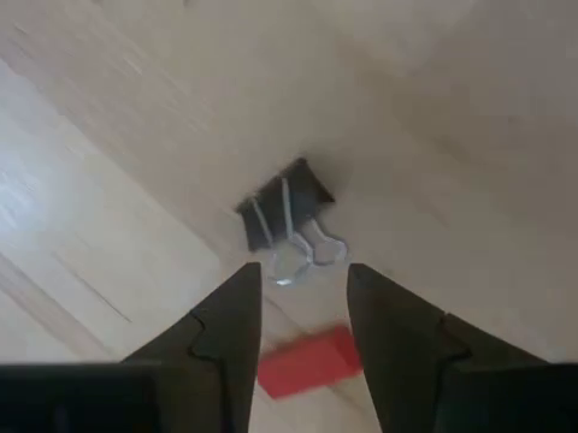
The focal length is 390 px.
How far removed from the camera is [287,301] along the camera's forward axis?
0.164 metres

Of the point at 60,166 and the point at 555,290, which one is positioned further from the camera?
the point at 60,166

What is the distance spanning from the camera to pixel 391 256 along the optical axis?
0.144m

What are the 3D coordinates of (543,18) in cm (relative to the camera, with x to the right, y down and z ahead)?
(6.8, -5.3, 10.6)

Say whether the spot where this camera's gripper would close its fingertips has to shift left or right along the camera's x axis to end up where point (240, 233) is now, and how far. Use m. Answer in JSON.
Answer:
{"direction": "left", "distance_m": 0.026}

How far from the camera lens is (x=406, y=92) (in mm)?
122

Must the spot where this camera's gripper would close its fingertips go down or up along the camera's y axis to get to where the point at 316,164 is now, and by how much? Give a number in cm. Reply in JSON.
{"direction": "up", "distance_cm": 3.7}

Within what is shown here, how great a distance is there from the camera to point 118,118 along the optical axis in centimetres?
15.3

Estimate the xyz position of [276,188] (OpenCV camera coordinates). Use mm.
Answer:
(-5, -10, 145)

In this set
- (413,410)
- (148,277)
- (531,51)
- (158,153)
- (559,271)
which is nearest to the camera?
(413,410)

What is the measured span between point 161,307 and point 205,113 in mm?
97

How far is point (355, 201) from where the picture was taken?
140 millimetres

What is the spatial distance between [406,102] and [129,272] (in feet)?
0.466

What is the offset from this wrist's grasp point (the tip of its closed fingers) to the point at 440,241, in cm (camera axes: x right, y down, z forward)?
(4.6, -0.9, 2.7)

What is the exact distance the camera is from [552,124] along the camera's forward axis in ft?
0.376

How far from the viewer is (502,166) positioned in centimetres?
12.3

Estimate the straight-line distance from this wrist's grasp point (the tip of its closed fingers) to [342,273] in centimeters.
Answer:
4.5

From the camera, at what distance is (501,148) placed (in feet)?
0.396

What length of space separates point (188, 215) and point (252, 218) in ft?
0.095

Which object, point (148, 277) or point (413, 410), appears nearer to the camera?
point (413, 410)

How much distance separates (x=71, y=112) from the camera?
15.8 centimetres

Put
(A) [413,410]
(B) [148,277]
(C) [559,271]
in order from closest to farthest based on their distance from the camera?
(A) [413,410] → (C) [559,271] → (B) [148,277]

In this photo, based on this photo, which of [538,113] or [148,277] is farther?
[148,277]

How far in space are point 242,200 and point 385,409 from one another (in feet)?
0.307

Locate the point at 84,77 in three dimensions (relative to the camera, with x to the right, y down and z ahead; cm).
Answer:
(-8.1, -5.5, 15.0)

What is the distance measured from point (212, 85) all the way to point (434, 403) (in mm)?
119

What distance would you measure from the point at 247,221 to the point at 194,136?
0.127ft
